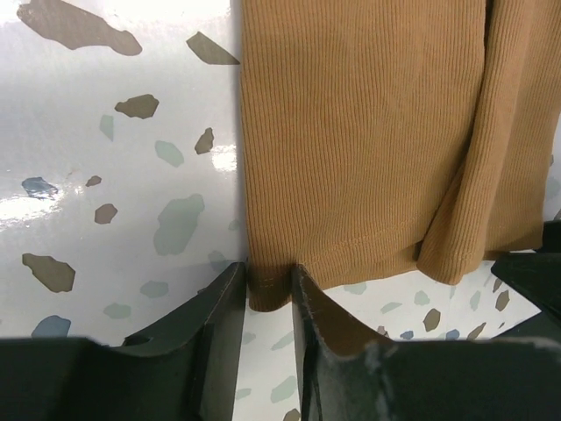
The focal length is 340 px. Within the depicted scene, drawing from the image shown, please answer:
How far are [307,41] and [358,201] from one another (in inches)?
2.78

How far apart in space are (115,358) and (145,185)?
9.3 cm

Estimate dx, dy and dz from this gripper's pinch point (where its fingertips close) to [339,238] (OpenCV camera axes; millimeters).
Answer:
(33, -13, 10)

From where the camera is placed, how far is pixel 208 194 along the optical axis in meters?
0.134

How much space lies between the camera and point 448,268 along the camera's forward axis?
0.535 ft

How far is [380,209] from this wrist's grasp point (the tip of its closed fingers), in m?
0.062

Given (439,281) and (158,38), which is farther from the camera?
(439,281)

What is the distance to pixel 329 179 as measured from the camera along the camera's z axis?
0.143 meters

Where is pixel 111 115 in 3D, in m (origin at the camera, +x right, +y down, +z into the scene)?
(-0.057, -0.032, 0.111)

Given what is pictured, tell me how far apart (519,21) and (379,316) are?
162 mm

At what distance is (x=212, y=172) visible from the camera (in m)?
0.132

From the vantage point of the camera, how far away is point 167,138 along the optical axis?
4.76 inches

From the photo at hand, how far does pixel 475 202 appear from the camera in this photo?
0.161m

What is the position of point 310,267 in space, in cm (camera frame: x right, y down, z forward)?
(1.1, 2.4, 15.5)

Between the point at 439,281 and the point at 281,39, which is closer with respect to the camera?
the point at 281,39

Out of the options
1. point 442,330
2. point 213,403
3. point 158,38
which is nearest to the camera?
point 213,403

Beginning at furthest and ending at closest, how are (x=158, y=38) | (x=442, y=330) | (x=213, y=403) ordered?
(x=442, y=330) → (x=158, y=38) → (x=213, y=403)

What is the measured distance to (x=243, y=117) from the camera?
4.98 inches

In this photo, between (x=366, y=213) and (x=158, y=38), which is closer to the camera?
(x=158, y=38)

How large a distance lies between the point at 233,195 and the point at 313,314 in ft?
0.217

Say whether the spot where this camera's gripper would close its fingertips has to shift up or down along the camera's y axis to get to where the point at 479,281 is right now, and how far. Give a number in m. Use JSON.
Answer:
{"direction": "down", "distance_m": 0.022}

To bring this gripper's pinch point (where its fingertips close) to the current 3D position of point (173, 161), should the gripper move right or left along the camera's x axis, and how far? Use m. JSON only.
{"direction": "left", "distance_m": 0.033}

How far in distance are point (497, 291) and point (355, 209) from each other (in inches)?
6.34

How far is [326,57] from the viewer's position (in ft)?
0.413

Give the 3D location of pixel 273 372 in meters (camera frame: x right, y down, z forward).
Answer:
(-0.007, 0.085, 0.183)

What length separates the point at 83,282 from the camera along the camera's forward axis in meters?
0.126

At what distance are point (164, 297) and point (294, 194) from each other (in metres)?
0.069
